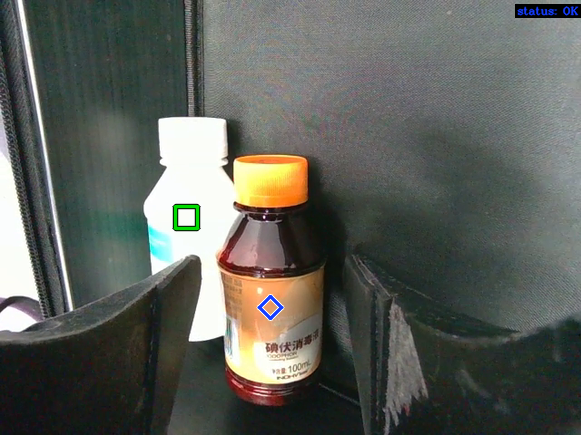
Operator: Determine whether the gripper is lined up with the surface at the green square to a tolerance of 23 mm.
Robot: no
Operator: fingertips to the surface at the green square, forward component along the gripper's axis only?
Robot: 13 mm
